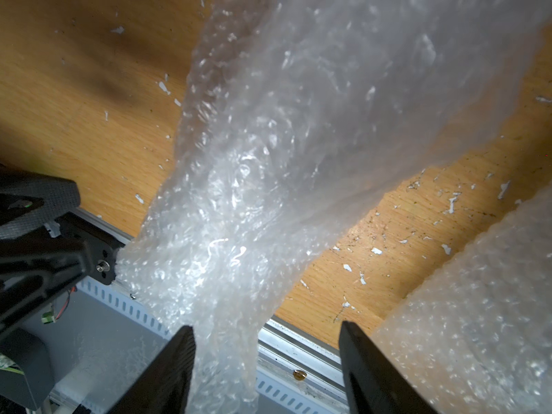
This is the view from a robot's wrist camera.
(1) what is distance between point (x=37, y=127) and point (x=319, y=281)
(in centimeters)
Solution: Around 31.8 cm, point to point.
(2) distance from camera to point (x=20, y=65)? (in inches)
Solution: Looks like 7.7 in.
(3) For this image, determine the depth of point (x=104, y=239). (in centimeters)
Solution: Point (x=104, y=239) sits about 25.8 cm away.
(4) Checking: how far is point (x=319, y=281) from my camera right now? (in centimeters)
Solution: Maybe 22.6 cm.
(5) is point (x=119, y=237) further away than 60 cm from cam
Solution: no
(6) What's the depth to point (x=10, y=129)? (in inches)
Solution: The camera is 9.0 in from point (x=10, y=129).
